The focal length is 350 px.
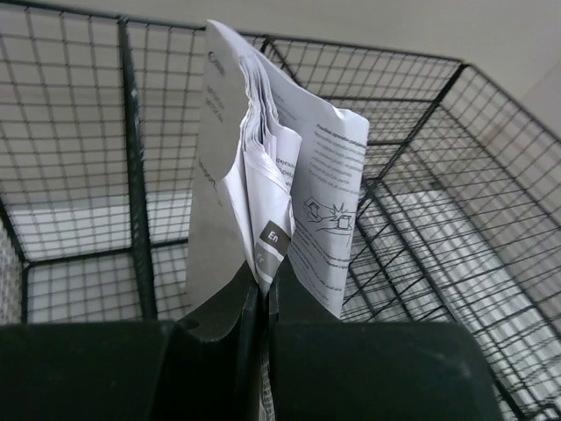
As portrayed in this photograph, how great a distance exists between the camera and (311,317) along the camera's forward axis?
0.080m

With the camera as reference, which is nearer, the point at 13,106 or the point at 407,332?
the point at 407,332

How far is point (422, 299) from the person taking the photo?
45.6 centimetres

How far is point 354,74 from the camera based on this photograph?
376 mm

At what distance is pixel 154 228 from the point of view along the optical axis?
15.50 inches

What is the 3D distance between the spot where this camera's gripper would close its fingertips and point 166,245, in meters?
0.269

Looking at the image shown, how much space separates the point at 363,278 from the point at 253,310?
1.256 feet

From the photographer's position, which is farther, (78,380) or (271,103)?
(271,103)

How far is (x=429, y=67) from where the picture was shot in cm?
39.7

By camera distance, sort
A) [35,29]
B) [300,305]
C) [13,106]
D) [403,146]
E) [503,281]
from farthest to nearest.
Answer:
[503,281], [403,146], [13,106], [35,29], [300,305]

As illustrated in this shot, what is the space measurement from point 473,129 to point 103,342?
2.015 feet

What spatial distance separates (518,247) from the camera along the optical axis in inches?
21.26

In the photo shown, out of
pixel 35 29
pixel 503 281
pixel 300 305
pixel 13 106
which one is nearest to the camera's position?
pixel 300 305

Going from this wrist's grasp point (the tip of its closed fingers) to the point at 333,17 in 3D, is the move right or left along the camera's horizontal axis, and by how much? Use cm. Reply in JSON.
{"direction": "right", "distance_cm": 5.2}

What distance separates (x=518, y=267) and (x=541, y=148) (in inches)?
7.24

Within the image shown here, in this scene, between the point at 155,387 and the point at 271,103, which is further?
the point at 271,103

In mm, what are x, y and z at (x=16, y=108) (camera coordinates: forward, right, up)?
(295, -229, 90)

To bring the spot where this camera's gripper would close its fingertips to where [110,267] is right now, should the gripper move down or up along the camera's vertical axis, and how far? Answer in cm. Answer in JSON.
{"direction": "down", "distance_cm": 3.6}

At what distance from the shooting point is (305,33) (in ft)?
1.055

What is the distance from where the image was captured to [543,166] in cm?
49.9

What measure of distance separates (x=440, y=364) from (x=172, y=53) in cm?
29.6

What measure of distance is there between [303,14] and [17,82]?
0.809 ft

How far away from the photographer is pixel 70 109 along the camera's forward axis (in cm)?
31.0

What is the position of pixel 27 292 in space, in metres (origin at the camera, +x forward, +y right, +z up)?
(0.313, -0.233, -0.073)

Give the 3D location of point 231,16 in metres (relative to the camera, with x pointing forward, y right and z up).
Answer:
(0.288, -0.042, 0.165)

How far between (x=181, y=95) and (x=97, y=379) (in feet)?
1.081

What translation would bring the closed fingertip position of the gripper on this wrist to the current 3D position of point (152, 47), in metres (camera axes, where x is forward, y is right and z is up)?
(0.138, -0.104, 0.157)
